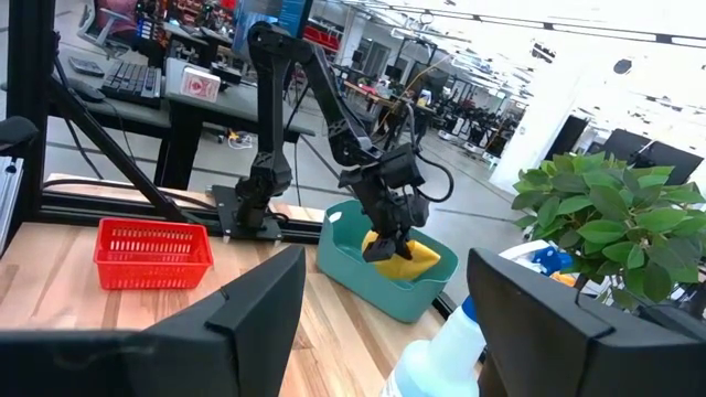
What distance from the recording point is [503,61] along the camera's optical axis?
4.858 metres

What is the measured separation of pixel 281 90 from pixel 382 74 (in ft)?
15.479

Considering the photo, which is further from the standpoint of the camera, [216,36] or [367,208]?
[216,36]

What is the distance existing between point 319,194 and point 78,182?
2.834m

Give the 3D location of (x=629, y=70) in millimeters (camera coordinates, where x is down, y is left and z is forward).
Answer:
(-1418, -2999, 3856)

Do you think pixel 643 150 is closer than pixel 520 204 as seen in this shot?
No

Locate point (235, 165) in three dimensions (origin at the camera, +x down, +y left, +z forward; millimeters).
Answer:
(-307, 1040, 3171)

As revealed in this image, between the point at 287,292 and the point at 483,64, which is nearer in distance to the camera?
the point at 287,292

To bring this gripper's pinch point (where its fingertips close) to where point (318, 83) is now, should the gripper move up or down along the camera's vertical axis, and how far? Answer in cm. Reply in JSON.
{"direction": "up", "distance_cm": 22.7}

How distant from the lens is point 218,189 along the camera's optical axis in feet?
2.806

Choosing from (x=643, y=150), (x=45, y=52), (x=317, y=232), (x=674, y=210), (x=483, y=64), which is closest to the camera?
(x=674, y=210)

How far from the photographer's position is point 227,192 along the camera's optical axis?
0.854 meters

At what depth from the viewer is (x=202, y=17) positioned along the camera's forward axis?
338.1 centimetres

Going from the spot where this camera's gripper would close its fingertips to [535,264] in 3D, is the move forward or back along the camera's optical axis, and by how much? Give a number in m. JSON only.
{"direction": "forward", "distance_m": 0.223}

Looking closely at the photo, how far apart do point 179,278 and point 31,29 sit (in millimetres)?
379

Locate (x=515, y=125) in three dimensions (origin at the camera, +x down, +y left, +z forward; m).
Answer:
(-1.084, -2.336, 5.128)

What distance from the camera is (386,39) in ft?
16.246

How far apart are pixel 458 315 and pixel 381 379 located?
0.839ft

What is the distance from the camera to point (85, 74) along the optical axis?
1.054 meters

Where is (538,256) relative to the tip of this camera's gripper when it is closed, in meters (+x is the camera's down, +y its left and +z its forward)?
(0.033, -0.161, 0.219)

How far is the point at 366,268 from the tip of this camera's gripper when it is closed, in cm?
57.4

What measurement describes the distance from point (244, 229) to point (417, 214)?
35.5cm

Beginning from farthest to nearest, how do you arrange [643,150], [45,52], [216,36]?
[216,36]
[643,150]
[45,52]

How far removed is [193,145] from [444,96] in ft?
15.090

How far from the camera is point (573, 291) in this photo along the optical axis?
7.5cm

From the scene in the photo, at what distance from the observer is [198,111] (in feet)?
3.408

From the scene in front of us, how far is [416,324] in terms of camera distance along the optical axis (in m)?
0.698
